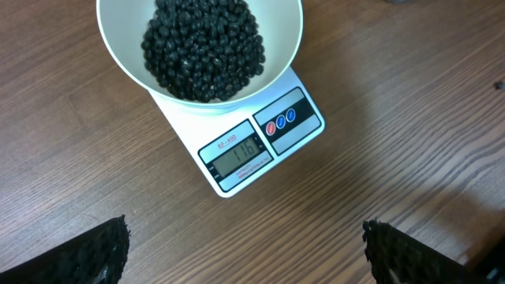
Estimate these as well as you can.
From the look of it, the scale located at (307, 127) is 301 millimetres from the camera.
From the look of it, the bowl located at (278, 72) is 221 millimetres from the camera.
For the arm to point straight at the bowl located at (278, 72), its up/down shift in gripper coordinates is 29 millimetres up.
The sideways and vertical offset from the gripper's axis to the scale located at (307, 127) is 64 millimetres to the right and 44 millimetres down.
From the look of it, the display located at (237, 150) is 284 millimetres from the camera.
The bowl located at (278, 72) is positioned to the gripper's right.
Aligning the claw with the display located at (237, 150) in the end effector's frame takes 17 millimetres to the left and 61 millimetres down.
